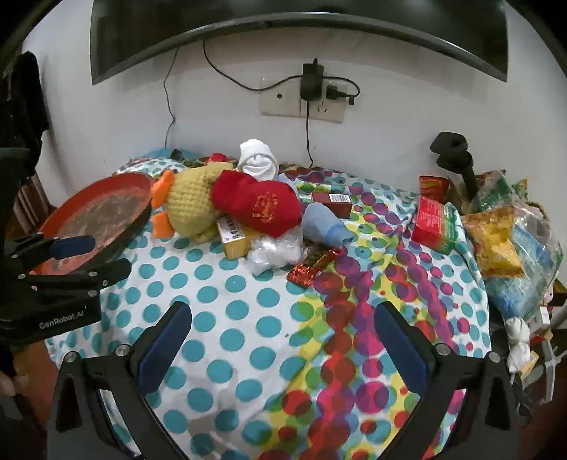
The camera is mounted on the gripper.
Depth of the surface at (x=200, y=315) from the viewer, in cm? Approx. 20.9 centimeters
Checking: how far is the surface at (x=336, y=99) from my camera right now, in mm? Approx. 341 millimeters
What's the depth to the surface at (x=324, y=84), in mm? Approx. 325 millimeters
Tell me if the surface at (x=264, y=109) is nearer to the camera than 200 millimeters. Nope
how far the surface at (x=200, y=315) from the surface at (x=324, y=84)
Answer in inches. Approx. 16.5 inches
